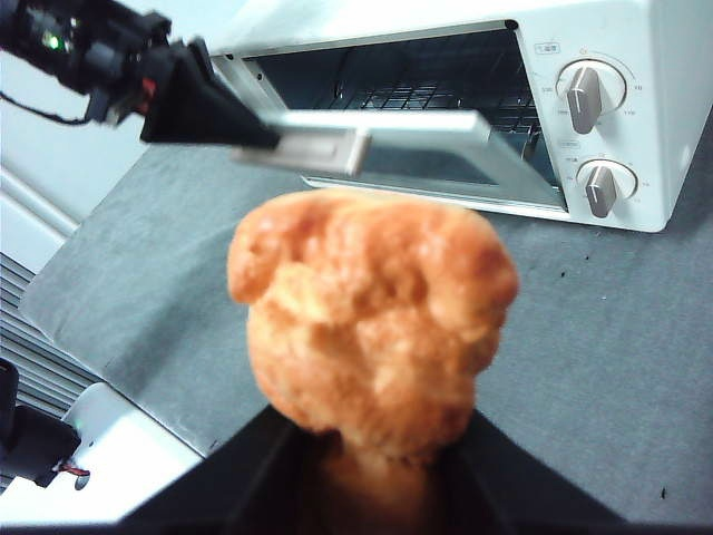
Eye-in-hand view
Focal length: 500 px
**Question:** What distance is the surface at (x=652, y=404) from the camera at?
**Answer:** 31.0 cm

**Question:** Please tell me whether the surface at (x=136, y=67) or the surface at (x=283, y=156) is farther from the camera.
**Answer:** the surface at (x=283, y=156)

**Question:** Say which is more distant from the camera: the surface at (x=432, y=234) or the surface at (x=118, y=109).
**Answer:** the surface at (x=118, y=109)

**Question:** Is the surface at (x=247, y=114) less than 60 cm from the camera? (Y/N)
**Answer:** Y

